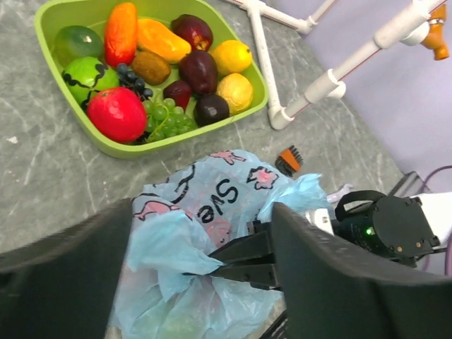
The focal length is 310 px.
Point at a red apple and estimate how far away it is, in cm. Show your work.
Position in the image: (116, 107)
Endpoints: (97, 93), (140, 135)
Apparent size = sqrt((140 - 97)^2 + (135 - 93)^2) = 60 px
Actual size: about 7.7 cm
Depth = focal length * actual size / apparent size = 310 * 7.7 / 60 = 39.8 cm
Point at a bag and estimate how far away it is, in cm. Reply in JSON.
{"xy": [178, 303], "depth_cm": 33.6}
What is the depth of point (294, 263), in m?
0.11
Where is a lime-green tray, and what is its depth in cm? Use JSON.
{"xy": [88, 18], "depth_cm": 50.5}
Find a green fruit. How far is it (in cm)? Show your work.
Position in the image: (78, 42)
Endpoints: (54, 48), (100, 38)
Apparent size = sqrt((100 - 54)^2 + (48 - 38)^2) = 47 px
Actual size: about 7.0 cm
Depth = focal length * actual size / apparent size = 310 * 7.0 / 47 = 46.2 cm
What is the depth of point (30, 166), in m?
0.42
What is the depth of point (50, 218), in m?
0.40
